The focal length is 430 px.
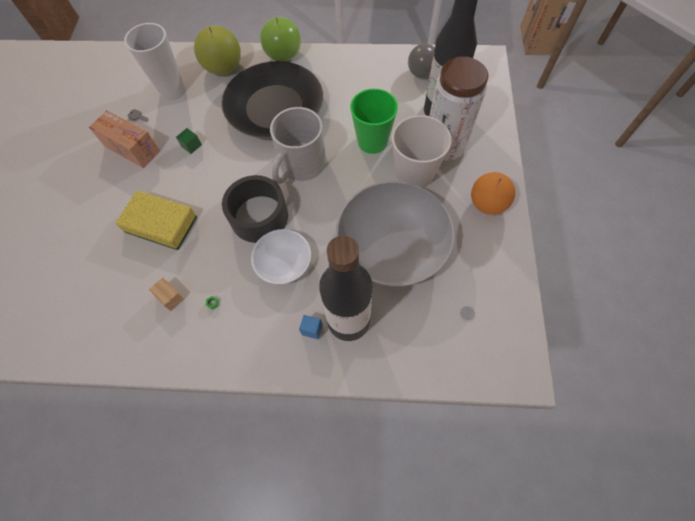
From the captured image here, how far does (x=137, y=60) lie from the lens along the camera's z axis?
0.705 metres

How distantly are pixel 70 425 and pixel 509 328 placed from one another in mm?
1286

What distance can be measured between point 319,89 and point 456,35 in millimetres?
255

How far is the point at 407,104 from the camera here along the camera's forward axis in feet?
2.526

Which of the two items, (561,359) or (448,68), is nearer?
(448,68)

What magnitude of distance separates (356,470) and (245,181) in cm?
90.2

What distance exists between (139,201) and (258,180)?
0.618 ft

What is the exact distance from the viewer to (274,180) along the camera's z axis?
2.161ft

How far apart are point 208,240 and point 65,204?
0.254 metres

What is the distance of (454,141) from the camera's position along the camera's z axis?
2.188 ft

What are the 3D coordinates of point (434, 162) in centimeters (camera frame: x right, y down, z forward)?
(12.5, -14.0, 62.0)

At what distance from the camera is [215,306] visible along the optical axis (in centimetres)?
62.1

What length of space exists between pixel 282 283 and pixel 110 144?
39.0 cm

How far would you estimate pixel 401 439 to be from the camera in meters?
1.223

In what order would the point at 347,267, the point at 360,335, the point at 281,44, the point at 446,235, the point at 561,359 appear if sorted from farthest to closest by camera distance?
the point at 561,359, the point at 281,44, the point at 446,235, the point at 360,335, the point at 347,267

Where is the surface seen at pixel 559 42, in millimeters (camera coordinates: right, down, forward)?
(758, -783, 1551)

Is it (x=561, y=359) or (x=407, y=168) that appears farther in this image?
(x=561, y=359)

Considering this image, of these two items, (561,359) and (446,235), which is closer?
(446,235)

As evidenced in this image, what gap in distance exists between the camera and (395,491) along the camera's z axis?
1171 millimetres

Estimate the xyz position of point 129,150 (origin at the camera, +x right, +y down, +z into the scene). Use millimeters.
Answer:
(-345, -174, 686)

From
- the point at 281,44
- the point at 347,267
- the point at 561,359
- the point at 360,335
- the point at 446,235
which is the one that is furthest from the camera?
the point at 561,359

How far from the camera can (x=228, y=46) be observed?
2.481 feet

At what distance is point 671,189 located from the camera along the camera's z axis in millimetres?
1532
